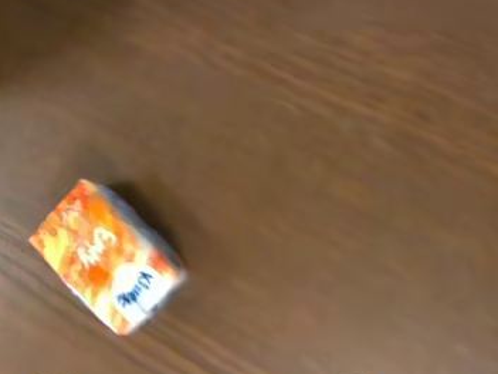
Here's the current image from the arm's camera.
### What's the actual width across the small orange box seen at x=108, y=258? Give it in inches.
2.2

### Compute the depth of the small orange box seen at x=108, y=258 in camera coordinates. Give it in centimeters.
24.2

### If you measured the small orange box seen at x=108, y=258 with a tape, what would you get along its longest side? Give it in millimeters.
78

